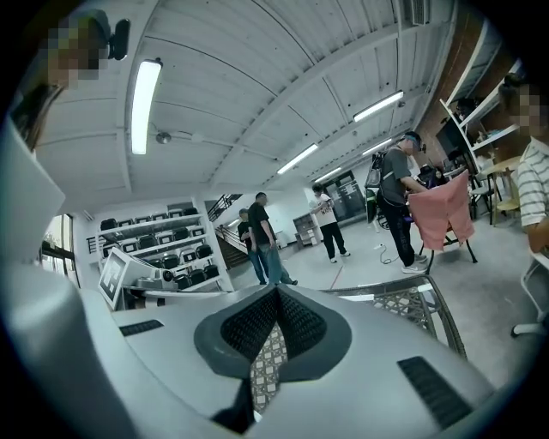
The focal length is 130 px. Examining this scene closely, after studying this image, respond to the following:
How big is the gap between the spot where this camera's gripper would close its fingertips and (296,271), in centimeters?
316.1

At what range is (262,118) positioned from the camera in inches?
71.46

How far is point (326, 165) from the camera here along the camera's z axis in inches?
196.73

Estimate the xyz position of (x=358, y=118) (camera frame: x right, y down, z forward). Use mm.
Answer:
(1709, -2098, 1997)

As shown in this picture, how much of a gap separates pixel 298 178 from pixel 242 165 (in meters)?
2.593

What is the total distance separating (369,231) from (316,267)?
2.256 meters

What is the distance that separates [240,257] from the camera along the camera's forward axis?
544.8cm

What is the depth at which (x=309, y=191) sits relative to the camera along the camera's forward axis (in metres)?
5.077

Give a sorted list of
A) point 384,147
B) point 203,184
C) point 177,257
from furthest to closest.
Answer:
1. point 384,147
2. point 203,184
3. point 177,257

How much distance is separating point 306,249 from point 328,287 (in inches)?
119.91

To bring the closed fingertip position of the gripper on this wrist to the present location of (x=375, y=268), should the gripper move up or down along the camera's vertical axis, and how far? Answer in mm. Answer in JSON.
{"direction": "down", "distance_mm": 684}

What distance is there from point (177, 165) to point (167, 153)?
0.407 m

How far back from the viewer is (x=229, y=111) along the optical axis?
5.212 feet

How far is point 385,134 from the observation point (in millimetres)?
3398

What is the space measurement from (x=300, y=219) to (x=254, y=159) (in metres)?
2.925

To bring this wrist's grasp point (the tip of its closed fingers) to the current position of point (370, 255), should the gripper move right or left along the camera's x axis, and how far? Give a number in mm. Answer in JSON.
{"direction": "right", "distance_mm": 1770}

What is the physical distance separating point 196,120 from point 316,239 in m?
5.038

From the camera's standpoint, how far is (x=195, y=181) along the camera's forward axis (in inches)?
114.45

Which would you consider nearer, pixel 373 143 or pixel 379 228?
pixel 379 228

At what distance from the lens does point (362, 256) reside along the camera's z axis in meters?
2.183

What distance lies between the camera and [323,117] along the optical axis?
7.589ft

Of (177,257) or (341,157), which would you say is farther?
(341,157)

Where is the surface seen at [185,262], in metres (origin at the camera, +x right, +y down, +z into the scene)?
(-1.615, 0.767, 1.960)

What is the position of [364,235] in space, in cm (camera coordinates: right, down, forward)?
(257.3, 45.5, 331.9)

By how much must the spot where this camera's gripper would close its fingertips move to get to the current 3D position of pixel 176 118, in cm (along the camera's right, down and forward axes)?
(-144.4, -151.8, 119.0)

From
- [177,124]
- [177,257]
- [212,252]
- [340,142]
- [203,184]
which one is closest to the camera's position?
[177,124]

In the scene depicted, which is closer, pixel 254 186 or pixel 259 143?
pixel 259 143
